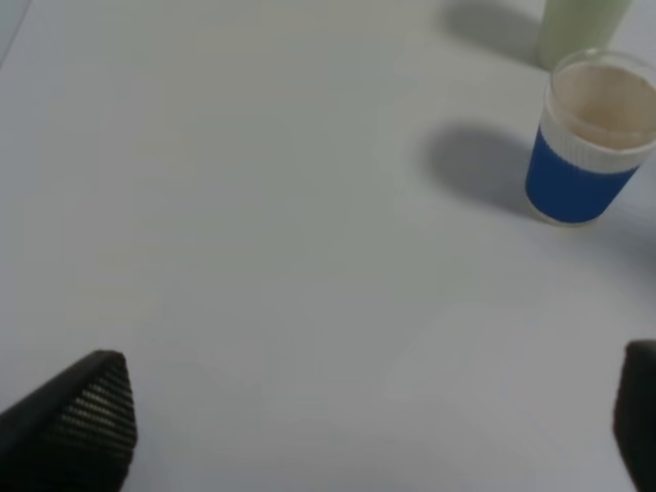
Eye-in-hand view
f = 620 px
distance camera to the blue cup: 13.6 inches
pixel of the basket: basket not found
